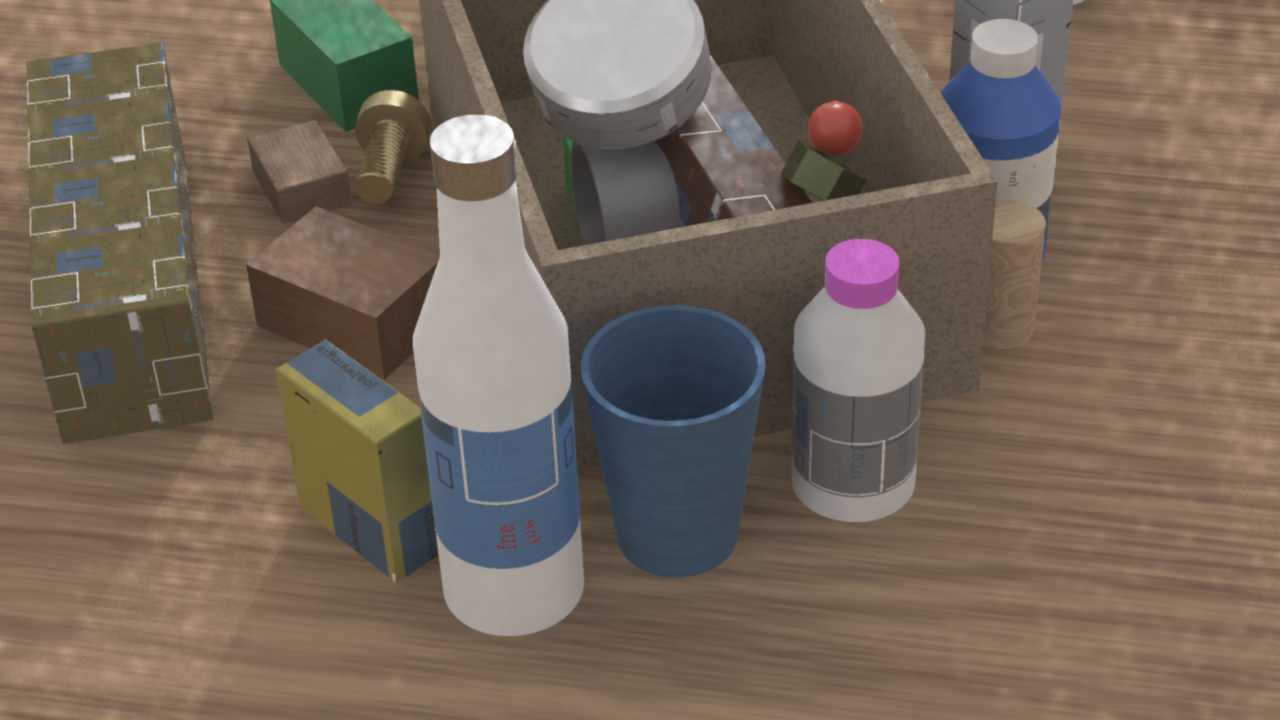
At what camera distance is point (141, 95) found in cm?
114.5

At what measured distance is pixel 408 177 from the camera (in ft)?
3.96

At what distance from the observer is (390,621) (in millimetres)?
969

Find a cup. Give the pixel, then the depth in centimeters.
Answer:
[674,462], 92.7 centimeters

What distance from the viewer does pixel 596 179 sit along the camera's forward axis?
3.528ft

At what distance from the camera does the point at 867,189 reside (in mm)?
1150

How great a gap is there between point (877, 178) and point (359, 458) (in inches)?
12.61

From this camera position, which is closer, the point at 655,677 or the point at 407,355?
the point at 655,677

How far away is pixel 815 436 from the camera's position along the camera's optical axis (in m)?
0.98

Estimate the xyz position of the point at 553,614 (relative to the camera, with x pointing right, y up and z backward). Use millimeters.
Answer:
(-36, -106, -960)

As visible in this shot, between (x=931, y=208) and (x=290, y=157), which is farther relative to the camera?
(x=290, y=157)

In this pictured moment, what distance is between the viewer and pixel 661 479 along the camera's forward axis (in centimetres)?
93.6

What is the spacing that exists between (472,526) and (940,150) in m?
0.28

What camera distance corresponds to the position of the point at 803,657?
94.6 cm

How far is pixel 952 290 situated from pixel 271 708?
0.35m

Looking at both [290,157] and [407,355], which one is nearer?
[407,355]

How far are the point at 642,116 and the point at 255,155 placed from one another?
0.24m

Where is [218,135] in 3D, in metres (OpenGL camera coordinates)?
(-0.226, 0.121, -1.241)
